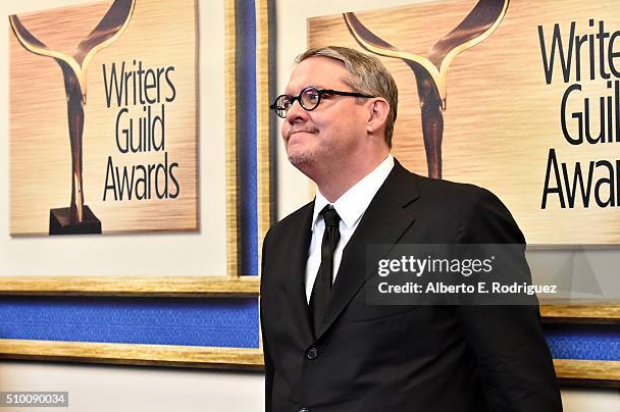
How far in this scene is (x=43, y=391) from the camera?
253 centimetres

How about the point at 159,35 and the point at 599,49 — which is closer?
the point at 599,49

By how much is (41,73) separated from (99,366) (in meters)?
0.92

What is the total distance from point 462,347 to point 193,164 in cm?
100

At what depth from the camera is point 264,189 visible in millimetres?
2246

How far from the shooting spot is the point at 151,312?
7.84 ft

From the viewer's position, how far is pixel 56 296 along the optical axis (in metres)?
2.51

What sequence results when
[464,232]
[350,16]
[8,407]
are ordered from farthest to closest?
[8,407]
[350,16]
[464,232]

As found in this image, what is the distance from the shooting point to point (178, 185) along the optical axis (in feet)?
7.71

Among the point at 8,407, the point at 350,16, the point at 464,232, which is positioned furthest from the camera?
the point at 8,407

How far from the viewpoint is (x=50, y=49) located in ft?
8.34

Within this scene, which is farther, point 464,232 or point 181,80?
point 181,80

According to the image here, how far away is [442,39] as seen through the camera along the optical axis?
2.04 metres

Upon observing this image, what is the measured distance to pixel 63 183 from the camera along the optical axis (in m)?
2.50

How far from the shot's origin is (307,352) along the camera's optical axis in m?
1.75

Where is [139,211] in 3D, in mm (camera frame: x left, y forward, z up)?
(503, 2404, -17)

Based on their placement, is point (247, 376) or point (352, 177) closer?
point (352, 177)

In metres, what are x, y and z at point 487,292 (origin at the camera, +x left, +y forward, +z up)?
(-0.36, 1.67, -0.18)

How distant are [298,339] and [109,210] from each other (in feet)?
3.03

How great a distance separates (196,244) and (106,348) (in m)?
0.43

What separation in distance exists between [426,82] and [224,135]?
0.60m

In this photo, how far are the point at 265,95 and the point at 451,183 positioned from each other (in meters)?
0.68

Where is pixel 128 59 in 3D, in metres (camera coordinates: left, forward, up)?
(0.54, 2.43, 0.44)
